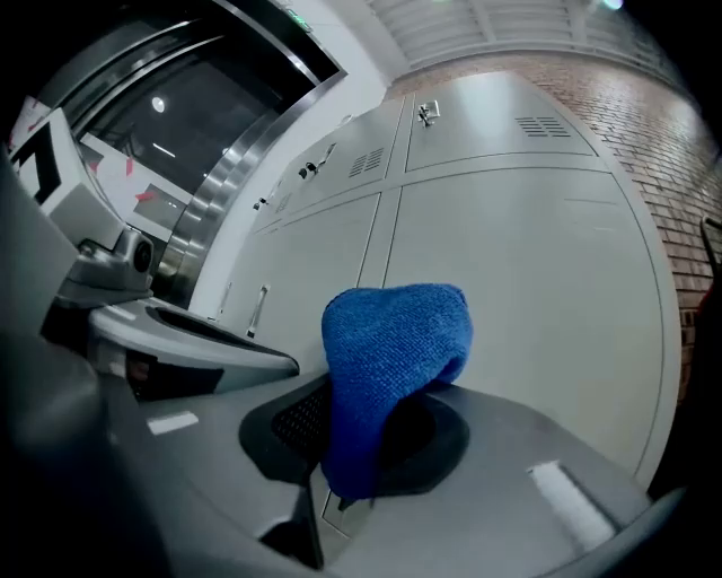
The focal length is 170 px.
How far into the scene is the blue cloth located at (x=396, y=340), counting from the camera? 7.2 centimeters.
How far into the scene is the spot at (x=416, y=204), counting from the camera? 17.7 centimeters.
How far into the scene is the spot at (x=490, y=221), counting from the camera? 12.5 centimeters.
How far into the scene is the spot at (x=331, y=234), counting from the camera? 24.7 centimeters.
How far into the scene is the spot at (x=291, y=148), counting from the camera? 69.2 centimeters.
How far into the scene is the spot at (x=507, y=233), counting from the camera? 11.4 centimeters.
